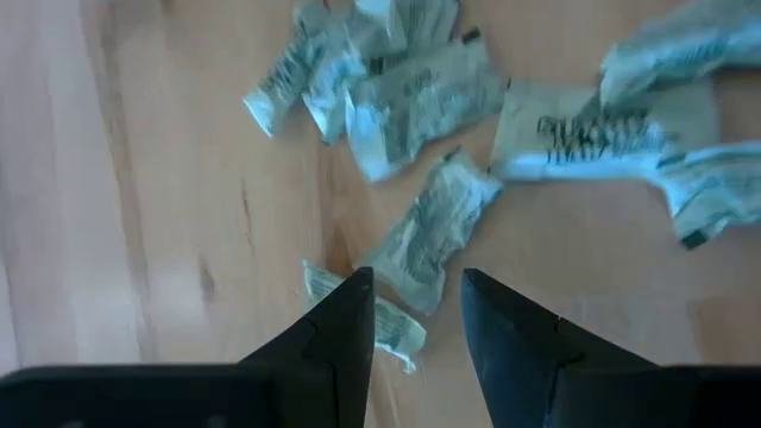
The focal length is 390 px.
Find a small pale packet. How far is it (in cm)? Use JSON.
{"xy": [709, 178], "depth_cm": 9.8}
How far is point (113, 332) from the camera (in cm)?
18.8
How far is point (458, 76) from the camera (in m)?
0.127
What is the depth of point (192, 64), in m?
0.178
